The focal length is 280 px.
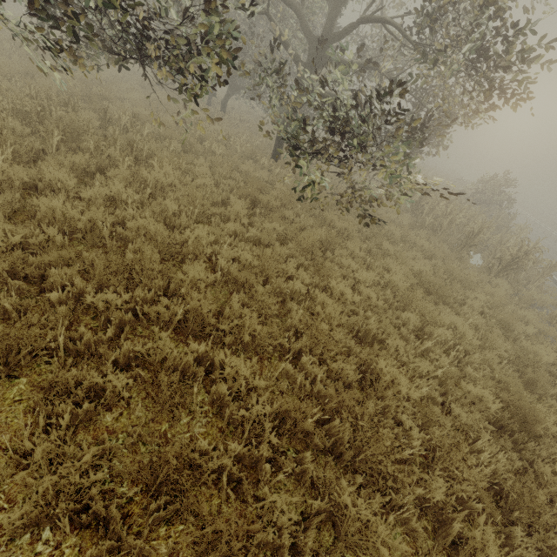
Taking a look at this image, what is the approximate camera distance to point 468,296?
26.5 ft

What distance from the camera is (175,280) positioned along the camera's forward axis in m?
3.91

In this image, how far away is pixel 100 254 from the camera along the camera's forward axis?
450 cm

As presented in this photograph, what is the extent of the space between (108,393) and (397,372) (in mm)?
3474

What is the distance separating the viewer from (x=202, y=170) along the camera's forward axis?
8023 millimetres

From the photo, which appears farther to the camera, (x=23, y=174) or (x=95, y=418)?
(x=23, y=174)

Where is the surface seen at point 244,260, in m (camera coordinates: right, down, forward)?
(-0.63, -0.33, 5.13)

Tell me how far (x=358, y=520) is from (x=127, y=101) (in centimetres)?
1416

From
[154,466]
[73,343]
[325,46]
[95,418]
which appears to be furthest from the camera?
[325,46]

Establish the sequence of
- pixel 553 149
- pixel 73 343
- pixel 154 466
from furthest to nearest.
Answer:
1. pixel 553 149
2. pixel 73 343
3. pixel 154 466

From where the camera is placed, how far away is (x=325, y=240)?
23.8ft

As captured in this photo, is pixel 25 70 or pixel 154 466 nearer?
pixel 154 466

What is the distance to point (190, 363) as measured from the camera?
3229mm

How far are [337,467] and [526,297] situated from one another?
10227mm

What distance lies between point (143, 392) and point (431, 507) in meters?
3.51

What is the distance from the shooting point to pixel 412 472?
3439 mm

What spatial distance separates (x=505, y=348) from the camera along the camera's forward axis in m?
6.25

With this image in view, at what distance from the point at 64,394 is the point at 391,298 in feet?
19.1

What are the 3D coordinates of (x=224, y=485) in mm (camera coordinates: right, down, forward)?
(-480, 1822, 2455)

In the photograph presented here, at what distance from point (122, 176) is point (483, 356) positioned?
28.2ft

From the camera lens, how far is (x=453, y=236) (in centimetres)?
1237

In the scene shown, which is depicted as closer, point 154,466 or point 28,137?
point 154,466

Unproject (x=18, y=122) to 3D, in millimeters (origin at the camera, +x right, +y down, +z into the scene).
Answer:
(-5728, -3445, 6141)
